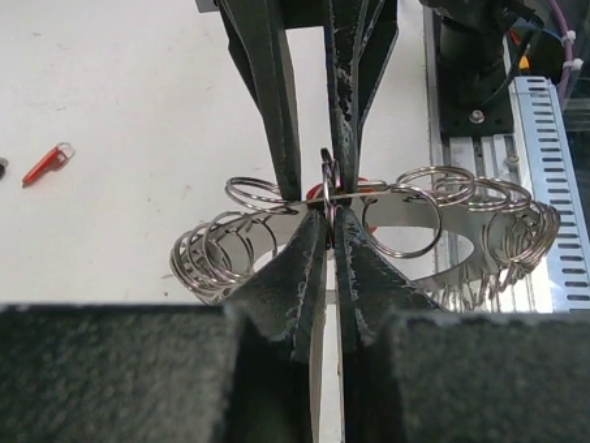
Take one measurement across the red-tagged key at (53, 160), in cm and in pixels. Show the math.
True size ≈ 5.7 cm
Endpoints: (29, 185), (69, 145)
Apparent size = sqrt((69 - 29)^2 + (185 - 145)^2) = 57 px
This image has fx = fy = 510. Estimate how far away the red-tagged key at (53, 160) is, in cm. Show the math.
Depth = focal length * true size / apparent size = 510 * 5.7 / 57 = 51.0 cm
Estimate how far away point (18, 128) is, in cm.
57.5
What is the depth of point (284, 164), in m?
0.143
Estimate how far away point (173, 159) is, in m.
0.523
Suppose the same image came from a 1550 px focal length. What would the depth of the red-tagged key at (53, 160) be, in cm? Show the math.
Depth = focal length * true size / apparent size = 1550 * 5.7 / 57 = 155.0 cm
